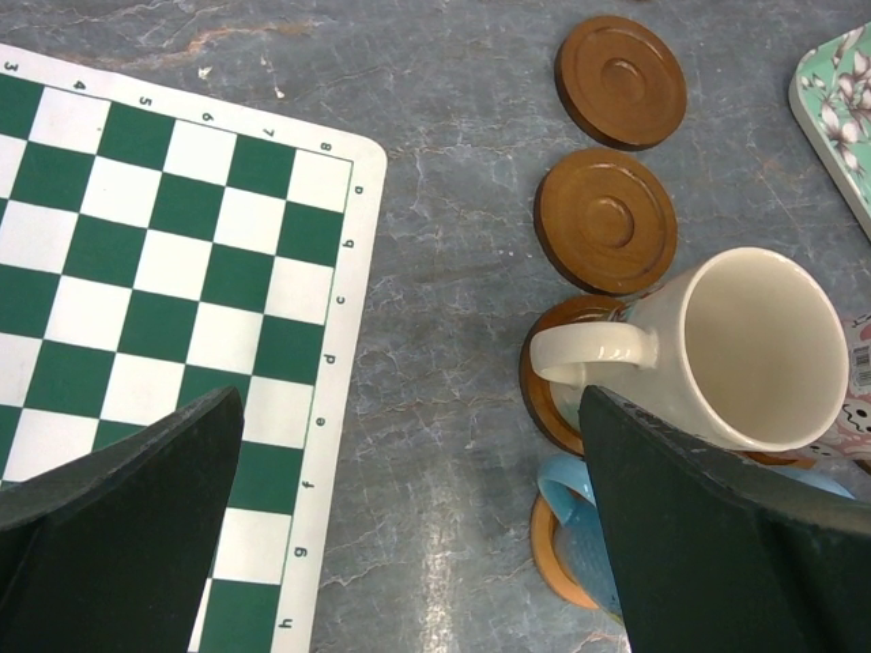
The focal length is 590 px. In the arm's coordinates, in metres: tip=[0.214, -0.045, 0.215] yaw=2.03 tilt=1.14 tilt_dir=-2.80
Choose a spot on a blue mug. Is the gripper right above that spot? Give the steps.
Blue mug: at (562, 476)
Spot straight below the gripper: (324, 443)
Gap right in the picture ~ 0.107 m
Gap up in the picture ~ -0.019 m
Picture right, in the arm's axes = (cos(yaw), sin(yaw)) = (cos(2.03), sin(2.03)) = (-0.443, 0.896)
Picture up, in the arm's axes = (-sin(yaw), cos(yaw)) = (-0.896, -0.443)
Move = gap right * picture right + gap up * picture up = 0.107 * (-0.443, 0.896) + (-0.019) * (-0.896, -0.443) = (-0.030, 0.104) m
New position = tip + move = (0.214, -0.045) + (-0.030, 0.104) = (0.184, 0.059) m
Length of the move = sqrt((-0.030)**2 + 0.104**2) = 0.108 m
Lined up (within 0.02 m)? 0.108 >= 0.02, so no
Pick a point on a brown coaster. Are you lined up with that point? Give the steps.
Brown coaster: at (622, 89)
Spot straight below the gripper: (324, 443)
Gap right in the picture ~ 0.216 m
Gap up in the picture ~ 0.269 m
Picture right, in the arm's axes = (cos(yaw), sin(yaw)) = (cos(2.03), sin(2.03)) = (-0.443, 0.896)
Picture up, in the arm's axes = (-sin(yaw), cos(yaw)) = (-0.896, -0.443)
Move = gap right * picture right + gap up * picture up = 0.216 * (-0.443, 0.896) + 0.269 * (-0.896, -0.443) = (-0.337, 0.074) m
New position = tip + move = (0.214, -0.045) + (-0.337, 0.074) = (-0.123, 0.029) m
Length of the move = sqrt((-0.337)**2 + 0.074**2) = 0.345 m
Lined up (within 0.02 m)? 0.345 >= 0.02, so no
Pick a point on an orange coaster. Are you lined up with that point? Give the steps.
Orange coaster: at (589, 306)
Spot straight below the gripper: (324, 443)
Gap right in the picture ~ 0.173 m
Gap up in the picture ~ 0.092 m
Picture right, in the arm's axes = (cos(yaw), sin(yaw)) = (cos(2.03), sin(2.03)) = (-0.443, 0.896)
Picture up, in the arm's axes = (-sin(yaw), cos(yaw)) = (-0.896, -0.443)
Move = gap right * picture right + gap up * picture up = 0.173 * (-0.443, 0.896) + 0.092 * (-0.896, -0.443) = (-0.159, 0.114) m
New position = tip + move = (0.214, -0.045) + (-0.159, 0.114) = (0.055, 0.069) m
Length of the move = sqrt((-0.159)**2 + 0.114**2) = 0.196 m
Lined up (within 0.02 m)? 0.196 >= 0.02, so no
